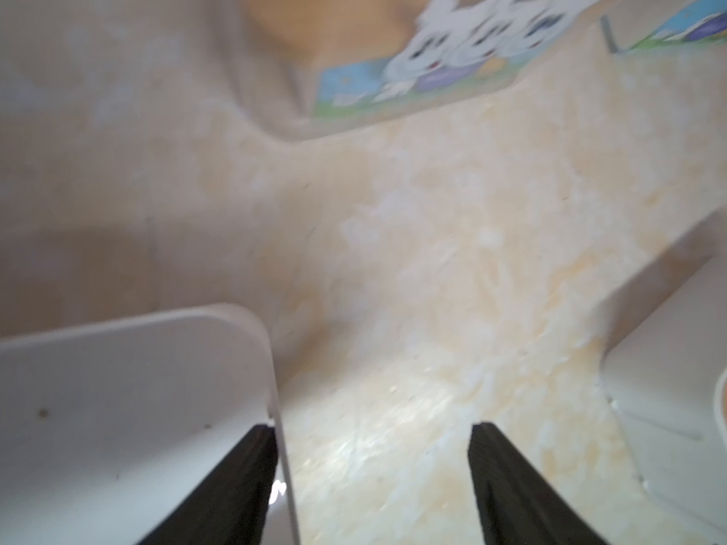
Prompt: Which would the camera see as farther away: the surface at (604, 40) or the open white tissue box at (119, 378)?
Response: surface at (604, 40)

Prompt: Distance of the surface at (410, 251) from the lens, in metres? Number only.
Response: 0.164

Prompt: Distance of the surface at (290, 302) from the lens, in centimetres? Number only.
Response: 14.4

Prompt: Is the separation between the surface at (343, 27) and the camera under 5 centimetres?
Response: No.

